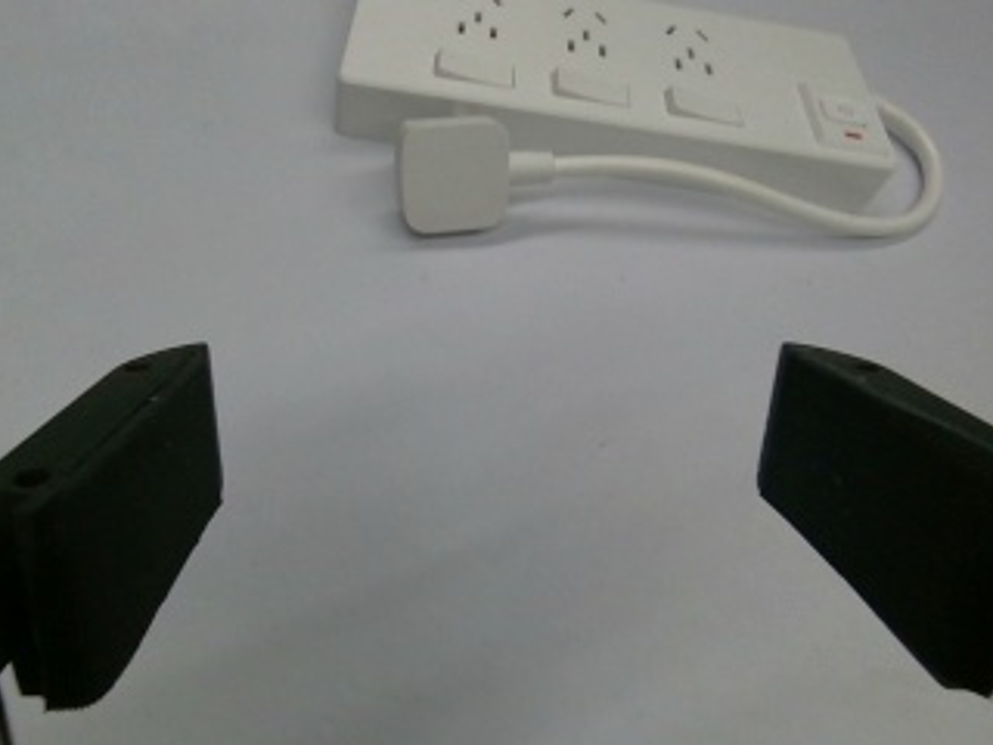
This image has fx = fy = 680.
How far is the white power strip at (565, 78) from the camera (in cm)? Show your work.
True span ≈ 20.9 cm
Opposite edges: (348, 45), (884, 128)
Span in pixels = √((884 − 348)² + (128 − 45)²) = 542 px
Distance from the camera = focal length × true span / span in pixels = 680 × 20.9 / 542 = 26.2 cm
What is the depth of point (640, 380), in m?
0.217
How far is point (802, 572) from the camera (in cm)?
19.1
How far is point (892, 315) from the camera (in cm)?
24.5
